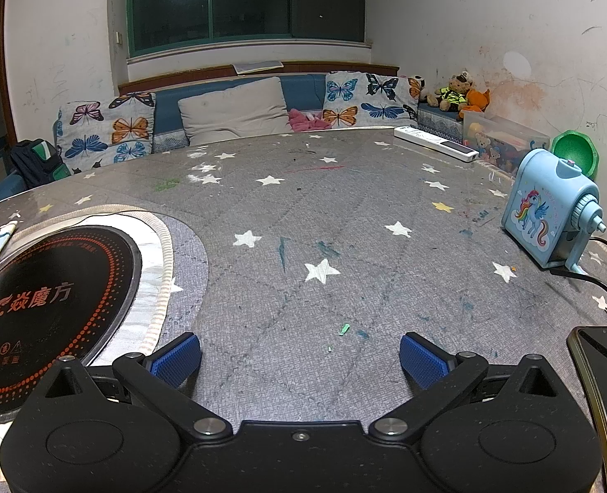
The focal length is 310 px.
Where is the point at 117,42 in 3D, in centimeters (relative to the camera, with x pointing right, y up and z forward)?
(-123.7, 139.5, 144.0)

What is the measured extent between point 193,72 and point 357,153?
5.906ft

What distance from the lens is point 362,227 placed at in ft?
0.840

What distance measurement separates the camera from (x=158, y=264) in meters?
0.217

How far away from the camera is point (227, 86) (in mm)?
1581

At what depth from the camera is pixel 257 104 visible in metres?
1.582

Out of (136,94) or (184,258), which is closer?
(184,258)

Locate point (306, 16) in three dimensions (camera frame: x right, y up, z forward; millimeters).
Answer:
(26, 2019, 2139)

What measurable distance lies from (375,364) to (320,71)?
2.218 metres

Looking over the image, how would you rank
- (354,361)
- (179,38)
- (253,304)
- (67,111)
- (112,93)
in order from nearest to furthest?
(354,361)
(253,304)
(67,111)
(112,93)
(179,38)

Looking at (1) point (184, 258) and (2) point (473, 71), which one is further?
(2) point (473, 71)

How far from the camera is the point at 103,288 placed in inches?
7.73

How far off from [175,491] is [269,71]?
2132 millimetres

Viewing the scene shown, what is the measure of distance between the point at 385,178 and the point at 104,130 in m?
1.629

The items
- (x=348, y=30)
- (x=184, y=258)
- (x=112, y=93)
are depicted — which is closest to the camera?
(x=184, y=258)

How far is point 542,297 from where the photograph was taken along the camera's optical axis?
6.98 inches

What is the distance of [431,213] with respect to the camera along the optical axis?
27.7cm

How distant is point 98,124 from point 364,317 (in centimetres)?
176.6

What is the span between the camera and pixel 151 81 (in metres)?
1.622

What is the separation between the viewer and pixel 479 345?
0.149m

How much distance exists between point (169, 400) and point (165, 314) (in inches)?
5.08

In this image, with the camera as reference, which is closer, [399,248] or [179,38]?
[399,248]

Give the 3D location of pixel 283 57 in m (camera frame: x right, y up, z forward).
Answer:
(-0.162, 1.535, 2.160)
